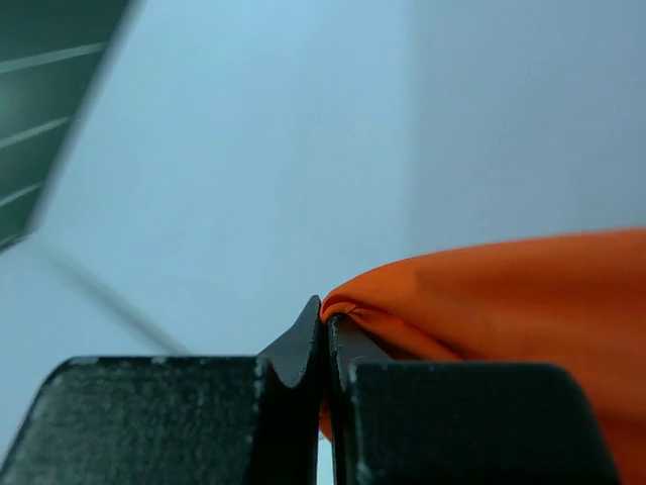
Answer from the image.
What's farther from the viewpoint: the point at x=280, y=310 or the point at x=298, y=232?
=> point at x=280, y=310
Looking at this photo, is the point at x=216, y=346 or the point at x=596, y=21 farther from where the picture was taken?
=> point at x=216, y=346
Say the depth of the point at x=305, y=216. Answer in metres. Digits only.
=> 0.729
